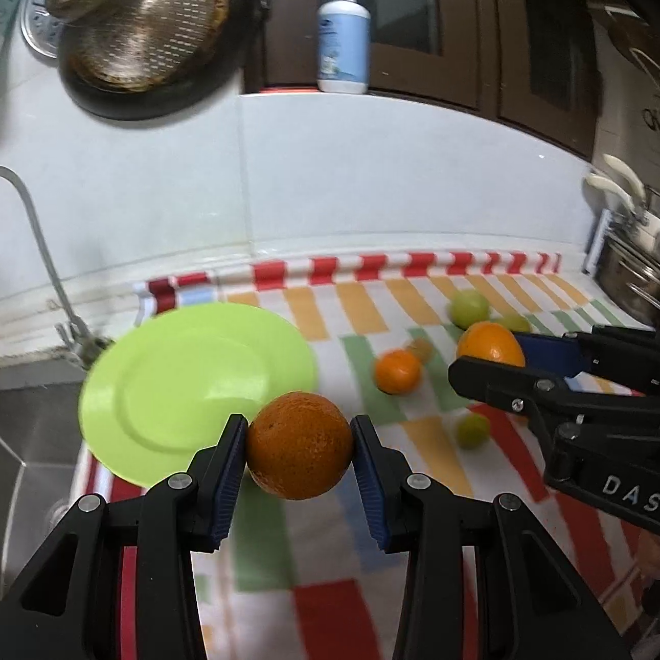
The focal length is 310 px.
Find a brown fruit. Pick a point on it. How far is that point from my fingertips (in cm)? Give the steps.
Where the fingertips would meet: at (298, 424), depth ≈ 13.1 cm
Brown fruit: at (300, 439), depth ≈ 10.0 cm
Ahead = object depth - fingertip depth = 10.0 - 13.1 = -3.1 cm
Right of the fingertips ≈ 0.1 cm
Down from the fingertips ≈ -0.3 cm
Straight-line distance = √(ahead² + right² + down²) = √((-3.1)² + 0.1² + (-0.3)²) = 3.1 cm
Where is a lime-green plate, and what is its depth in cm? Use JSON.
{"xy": [158, 397], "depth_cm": 26.3}
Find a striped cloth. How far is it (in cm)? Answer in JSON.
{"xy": [300, 582], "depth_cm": 15.2}
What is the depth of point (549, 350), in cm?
11.4
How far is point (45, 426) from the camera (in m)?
0.260
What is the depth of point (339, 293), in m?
0.393
